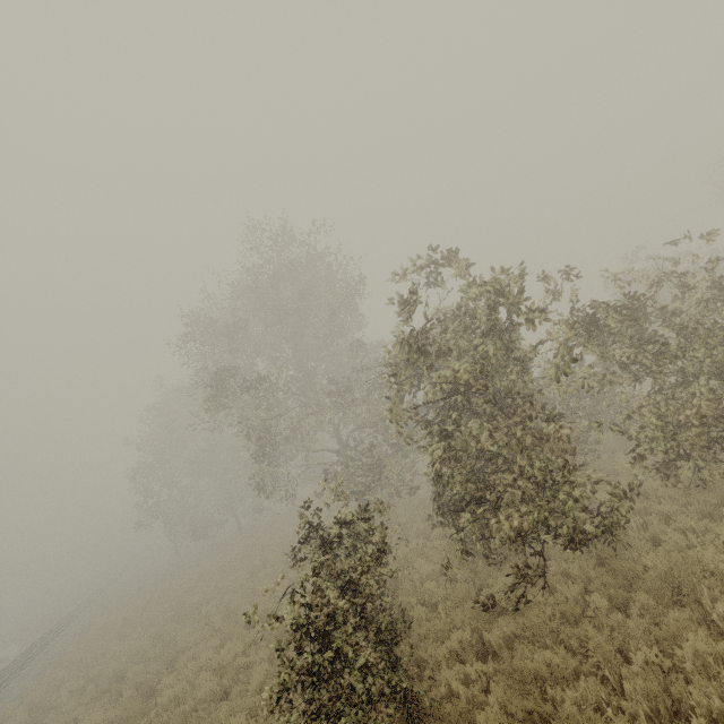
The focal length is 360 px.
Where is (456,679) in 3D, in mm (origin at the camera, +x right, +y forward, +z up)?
(1716, 6578, -5766)

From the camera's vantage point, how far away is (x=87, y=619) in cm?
2839

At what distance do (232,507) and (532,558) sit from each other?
3405cm

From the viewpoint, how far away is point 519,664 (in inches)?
220

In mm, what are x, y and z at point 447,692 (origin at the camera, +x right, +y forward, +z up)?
(1494, 6332, -5788)

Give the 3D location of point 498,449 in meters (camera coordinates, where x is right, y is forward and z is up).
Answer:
(2.69, 7.16, -1.73)

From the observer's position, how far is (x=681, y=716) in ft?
15.2

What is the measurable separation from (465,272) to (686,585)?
6.68 meters

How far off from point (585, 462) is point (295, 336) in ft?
51.3

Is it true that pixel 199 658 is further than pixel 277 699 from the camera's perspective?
Yes

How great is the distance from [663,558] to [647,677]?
2602 millimetres

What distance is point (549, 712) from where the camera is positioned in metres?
4.91

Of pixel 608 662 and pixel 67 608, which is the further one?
pixel 67 608

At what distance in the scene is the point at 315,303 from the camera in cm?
1911

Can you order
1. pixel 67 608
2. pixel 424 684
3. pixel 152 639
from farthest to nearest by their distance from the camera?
pixel 67 608, pixel 152 639, pixel 424 684

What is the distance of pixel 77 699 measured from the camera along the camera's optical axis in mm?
13148

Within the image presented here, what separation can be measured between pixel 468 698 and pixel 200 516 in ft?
111

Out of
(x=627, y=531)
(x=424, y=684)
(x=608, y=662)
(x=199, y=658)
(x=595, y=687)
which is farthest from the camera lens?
(x=199, y=658)

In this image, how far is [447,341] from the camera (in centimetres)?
795

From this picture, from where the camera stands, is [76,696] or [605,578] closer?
[605,578]

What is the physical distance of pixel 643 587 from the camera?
244 inches
